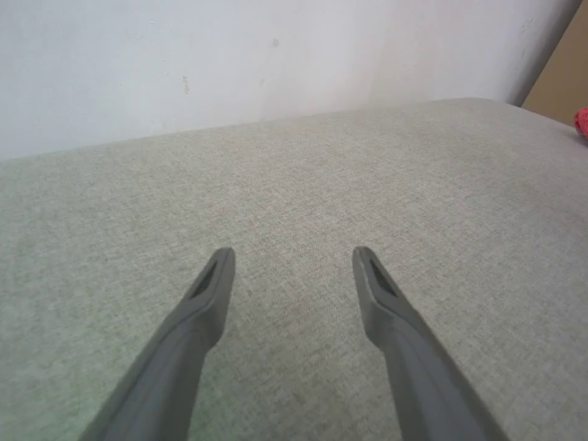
Measure the surface at (570,152) to the surface at (25,344), straight line. Tell me briefly.
Looks like 404 millimetres.
What's the range from the camera to the surface at (218,41)? Tell me briefly.
Around 351 millimetres.
Where along the depth axis is the surface at (435,319), counting from the camera? Tell me briefly.
116 millimetres from the camera.
Work out how far the surface at (25,344) is from the camera's viewpoint. Tell me briefly.
97 millimetres.
